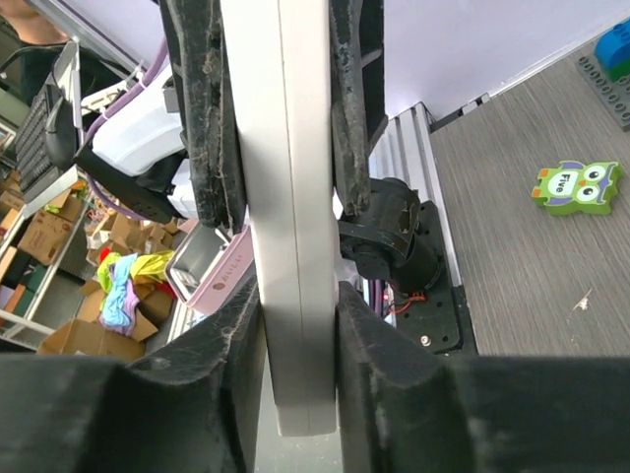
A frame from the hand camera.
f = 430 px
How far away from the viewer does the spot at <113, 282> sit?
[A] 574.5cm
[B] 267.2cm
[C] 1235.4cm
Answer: B
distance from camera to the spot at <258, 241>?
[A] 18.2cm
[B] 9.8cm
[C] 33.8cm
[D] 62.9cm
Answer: B
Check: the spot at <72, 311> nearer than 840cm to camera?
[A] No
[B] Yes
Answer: B
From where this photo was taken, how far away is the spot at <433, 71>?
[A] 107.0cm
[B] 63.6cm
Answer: B
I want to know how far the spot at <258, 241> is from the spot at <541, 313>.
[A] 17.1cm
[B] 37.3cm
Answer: B
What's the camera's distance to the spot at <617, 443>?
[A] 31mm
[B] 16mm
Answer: A
